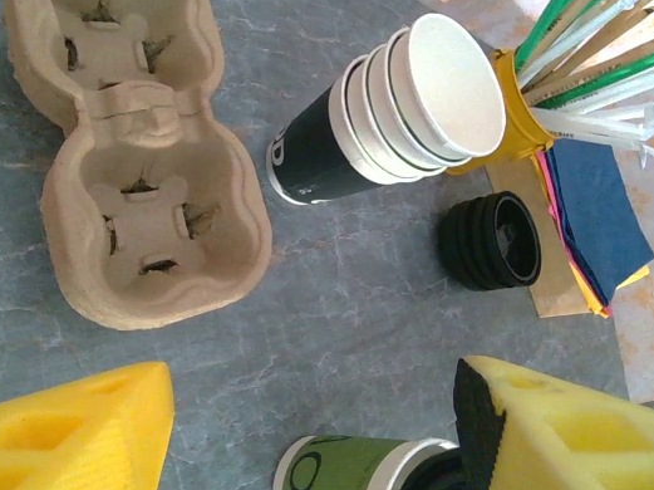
In which direction, rightward or leftward from the camera, would a sideways sweep of the cup bring it into contact with the carrier?
Leftward

If a wipe transition reveals the image starting from the left edge, is the gripper revealed after or before the carrier?
After

